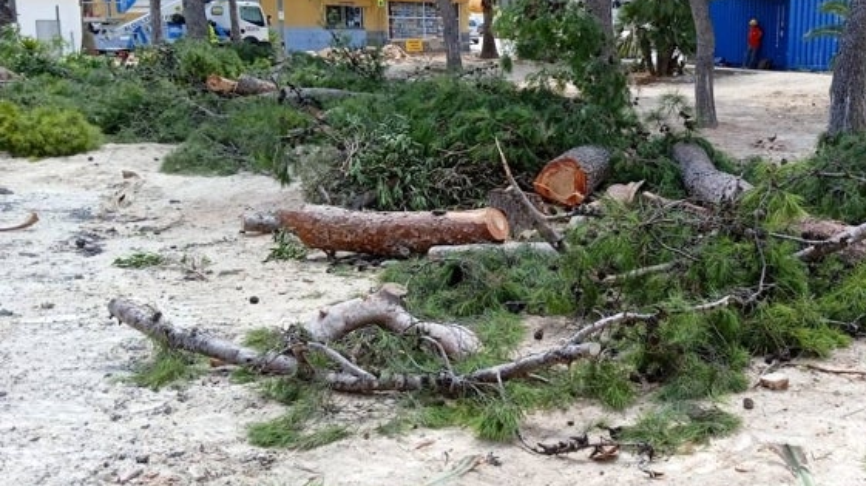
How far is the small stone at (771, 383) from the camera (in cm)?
474.6
